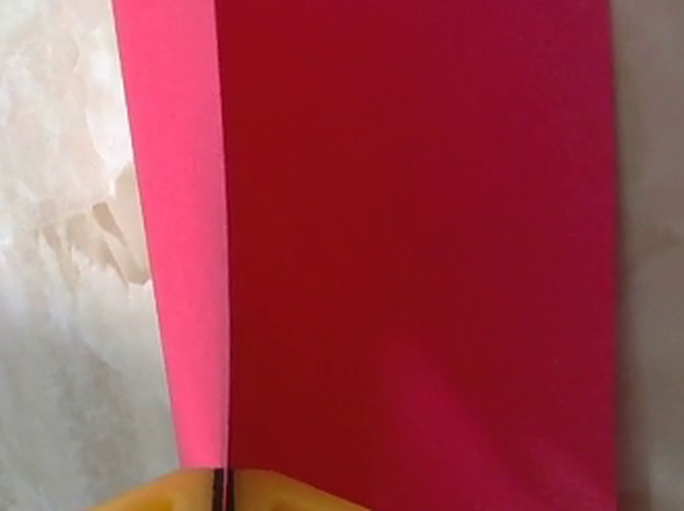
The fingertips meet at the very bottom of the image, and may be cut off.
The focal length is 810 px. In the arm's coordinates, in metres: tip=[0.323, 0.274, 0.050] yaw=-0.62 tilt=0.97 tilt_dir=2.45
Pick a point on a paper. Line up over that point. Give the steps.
Paper: pixel (411, 29)
Spot straight below the gripper: (425, 407)
Error right in the picture ≈ -0.009 m
Error up in the picture ≈ 0.050 m
Picture right, in the arm's axes = (cos(yaw), sin(yaw)) = (cos(-0.62), sin(-0.62)) = (0.814, -0.581)
Picture up, in the arm's axes = (-sin(yaw), cos(yaw)) = (0.581, 0.814)
Move = error right × picture right + error up × picture up = -0.009 × (0.814, -0.581) + 0.050 × (0.581, 0.814) = (0.022, 0.046) m
Target = tip + move = (0.323, 0.274) + (0.022, 0.046) = (0.345, 0.320) m
Distance to move = √(0.022² + 0.046²) = 0.051 m
Already lined up (within 0.02 m)? 0.051 ≥ 0.02, so no
